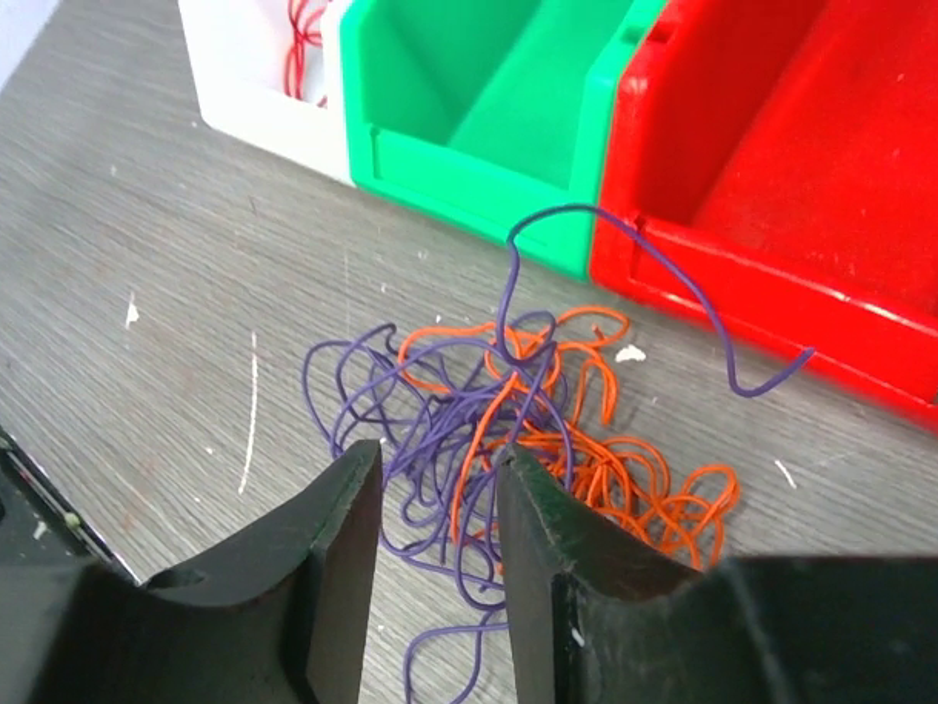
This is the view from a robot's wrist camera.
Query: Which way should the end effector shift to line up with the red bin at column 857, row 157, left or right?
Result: right
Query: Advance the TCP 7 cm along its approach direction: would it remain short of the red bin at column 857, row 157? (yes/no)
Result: yes
